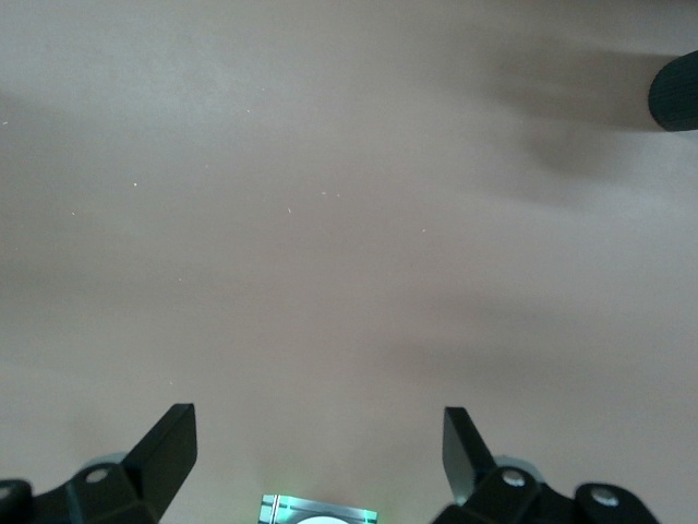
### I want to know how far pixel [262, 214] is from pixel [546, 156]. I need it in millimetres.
405

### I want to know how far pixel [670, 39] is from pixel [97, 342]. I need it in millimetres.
912

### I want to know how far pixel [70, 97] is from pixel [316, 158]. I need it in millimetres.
344

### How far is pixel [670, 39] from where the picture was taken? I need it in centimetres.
54.6

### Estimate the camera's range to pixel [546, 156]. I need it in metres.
0.579

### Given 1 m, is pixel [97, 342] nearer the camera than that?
yes

